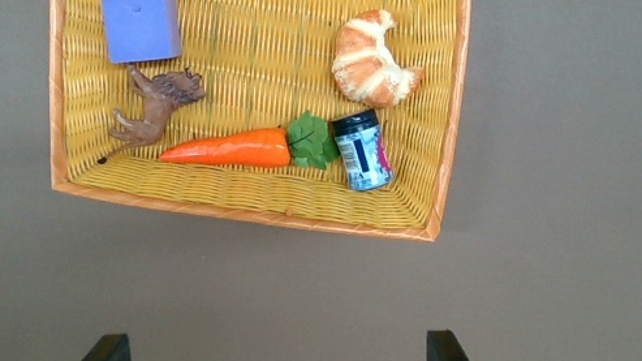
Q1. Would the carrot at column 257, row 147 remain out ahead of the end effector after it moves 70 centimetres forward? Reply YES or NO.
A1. NO

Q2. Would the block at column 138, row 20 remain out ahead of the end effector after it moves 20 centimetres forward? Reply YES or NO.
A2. YES

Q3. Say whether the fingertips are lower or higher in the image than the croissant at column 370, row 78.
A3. lower

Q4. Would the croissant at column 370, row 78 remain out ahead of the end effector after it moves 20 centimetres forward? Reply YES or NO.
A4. YES

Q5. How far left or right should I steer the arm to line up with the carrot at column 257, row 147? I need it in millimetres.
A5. 44 millimetres left

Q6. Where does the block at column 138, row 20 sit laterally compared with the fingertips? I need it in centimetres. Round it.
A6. 15 centimetres left

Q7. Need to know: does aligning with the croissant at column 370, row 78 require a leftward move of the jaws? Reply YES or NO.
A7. NO

